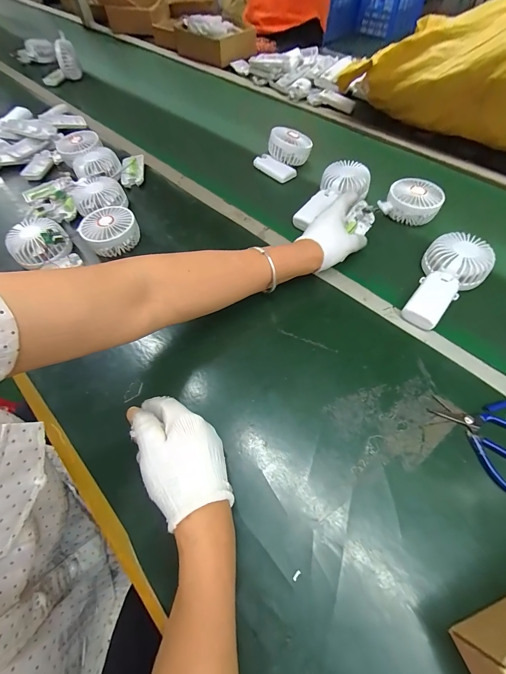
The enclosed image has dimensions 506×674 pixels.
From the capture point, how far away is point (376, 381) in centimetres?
36.2

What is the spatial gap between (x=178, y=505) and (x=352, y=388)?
230mm

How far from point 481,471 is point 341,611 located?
7.64 inches

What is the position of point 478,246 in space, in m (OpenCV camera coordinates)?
(0.323, -0.130, 0.429)

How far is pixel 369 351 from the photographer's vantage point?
38.2 centimetres

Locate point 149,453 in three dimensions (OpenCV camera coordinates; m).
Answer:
(-0.091, 0.103, 0.263)

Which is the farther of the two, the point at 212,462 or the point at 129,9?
the point at 129,9

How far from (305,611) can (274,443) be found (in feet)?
0.468

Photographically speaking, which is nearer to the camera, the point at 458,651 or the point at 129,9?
the point at 458,651

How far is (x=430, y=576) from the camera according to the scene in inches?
10.58

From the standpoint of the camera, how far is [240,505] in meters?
0.302

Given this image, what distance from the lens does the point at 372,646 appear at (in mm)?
245

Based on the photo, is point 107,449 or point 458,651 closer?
point 458,651

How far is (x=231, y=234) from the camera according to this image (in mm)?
538

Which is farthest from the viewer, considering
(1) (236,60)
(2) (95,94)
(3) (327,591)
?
(1) (236,60)

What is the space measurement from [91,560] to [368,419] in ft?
1.210

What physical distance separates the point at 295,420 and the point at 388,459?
0.347 ft

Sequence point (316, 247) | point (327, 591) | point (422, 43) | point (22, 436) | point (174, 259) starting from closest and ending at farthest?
point (22, 436) < point (327, 591) < point (174, 259) < point (316, 247) < point (422, 43)

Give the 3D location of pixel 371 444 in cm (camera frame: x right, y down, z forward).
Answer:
(13.0, 11.8, 32.7)

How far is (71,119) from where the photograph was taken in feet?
2.314

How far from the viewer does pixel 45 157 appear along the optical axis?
2.111 feet

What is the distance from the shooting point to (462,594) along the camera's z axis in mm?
261

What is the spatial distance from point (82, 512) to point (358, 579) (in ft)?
1.135
